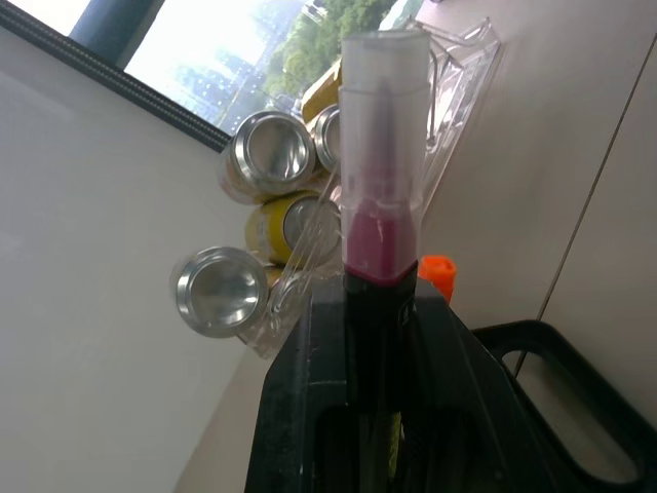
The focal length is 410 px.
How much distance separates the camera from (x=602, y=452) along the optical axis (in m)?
0.131

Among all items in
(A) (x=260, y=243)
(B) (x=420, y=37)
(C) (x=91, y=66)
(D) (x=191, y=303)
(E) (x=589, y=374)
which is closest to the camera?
(B) (x=420, y=37)

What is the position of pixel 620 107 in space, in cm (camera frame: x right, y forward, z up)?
(14.2, 19.4, 6.8)

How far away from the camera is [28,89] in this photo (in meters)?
0.507

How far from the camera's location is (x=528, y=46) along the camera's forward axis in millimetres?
285

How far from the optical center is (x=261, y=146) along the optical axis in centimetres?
27.7

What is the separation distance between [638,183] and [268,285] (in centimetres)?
20.4

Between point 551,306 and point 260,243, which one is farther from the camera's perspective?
point 260,243

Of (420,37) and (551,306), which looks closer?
(420,37)

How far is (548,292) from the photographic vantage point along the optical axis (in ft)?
0.591

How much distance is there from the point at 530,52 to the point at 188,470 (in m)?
0.566

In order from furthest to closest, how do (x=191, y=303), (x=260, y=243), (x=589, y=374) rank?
(x=260, y=243)
(x=191, y=303)
(x=589, y=374)

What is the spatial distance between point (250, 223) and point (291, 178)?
56 millimetres

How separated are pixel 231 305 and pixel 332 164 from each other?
0.122 meters

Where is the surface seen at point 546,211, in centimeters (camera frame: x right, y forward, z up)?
(11.0, 20.3, 1.9)

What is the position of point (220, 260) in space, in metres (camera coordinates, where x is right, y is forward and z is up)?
(-0.068, 0.256, -0.008)

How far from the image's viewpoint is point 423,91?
0.064 metres

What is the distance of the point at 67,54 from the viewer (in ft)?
1.680

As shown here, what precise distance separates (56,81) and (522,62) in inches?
21.67

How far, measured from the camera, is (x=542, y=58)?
0.865 feet

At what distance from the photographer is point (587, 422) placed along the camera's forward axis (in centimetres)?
13.9

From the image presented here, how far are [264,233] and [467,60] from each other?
0.221 metres
